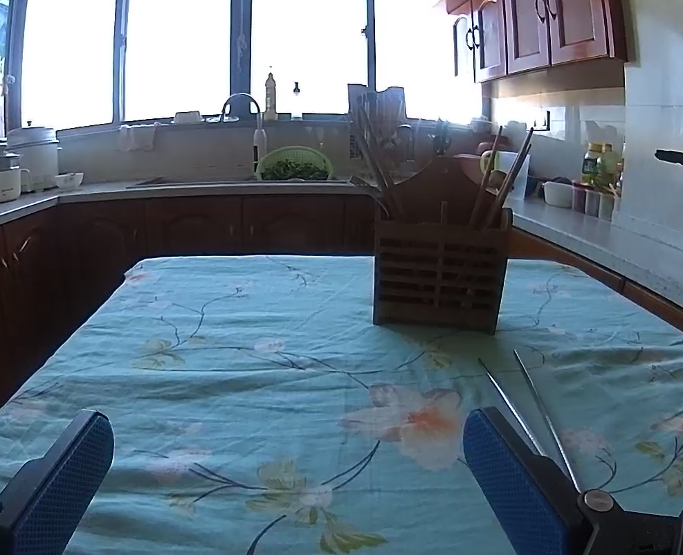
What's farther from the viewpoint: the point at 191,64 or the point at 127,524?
the point at 191,64

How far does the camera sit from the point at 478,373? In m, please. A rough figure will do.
0.4 m

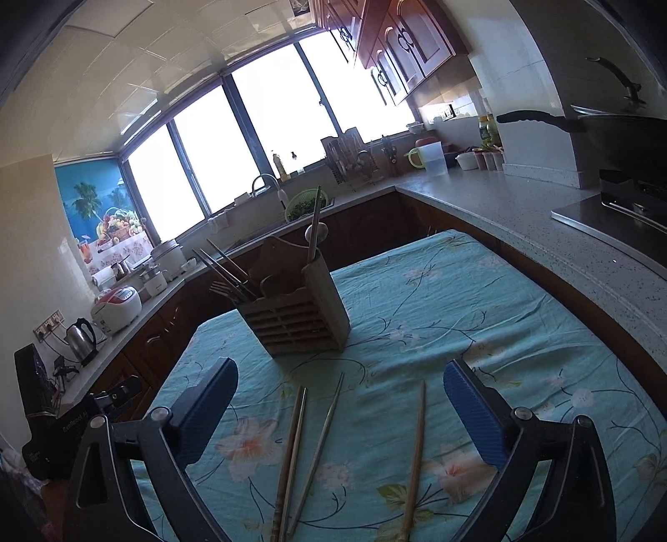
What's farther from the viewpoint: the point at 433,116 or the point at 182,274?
the point at 182,274

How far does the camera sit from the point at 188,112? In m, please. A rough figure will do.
1.7 m

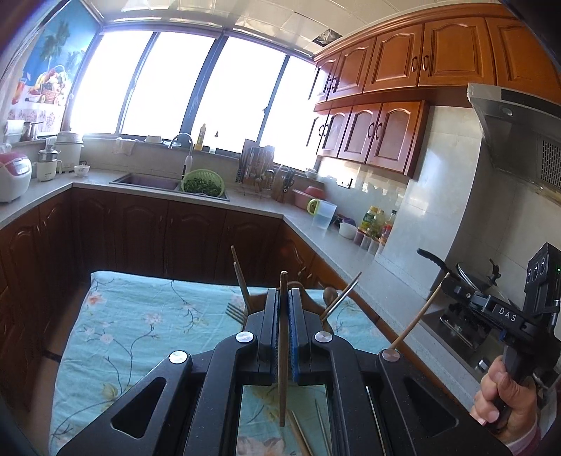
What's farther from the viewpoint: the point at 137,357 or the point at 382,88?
the point at 382,88

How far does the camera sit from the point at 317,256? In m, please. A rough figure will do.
1.0 m

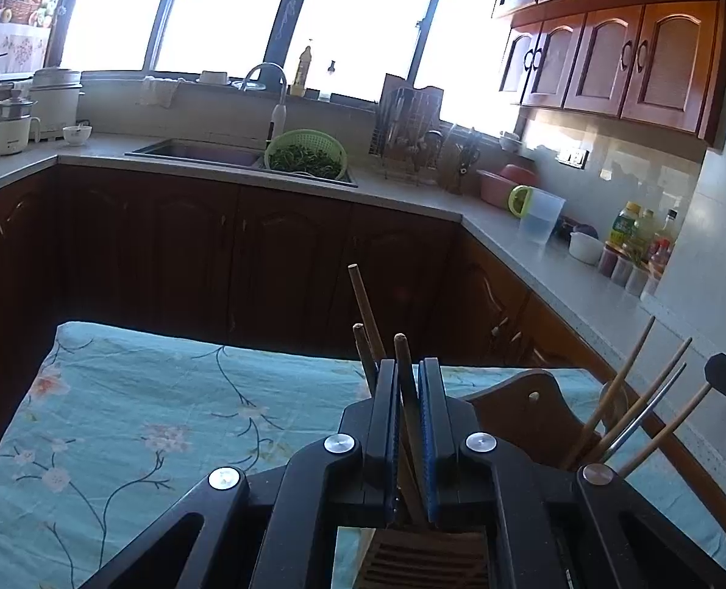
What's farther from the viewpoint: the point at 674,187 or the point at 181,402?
the point at 674,187

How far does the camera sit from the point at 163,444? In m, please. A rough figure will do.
0.3 m

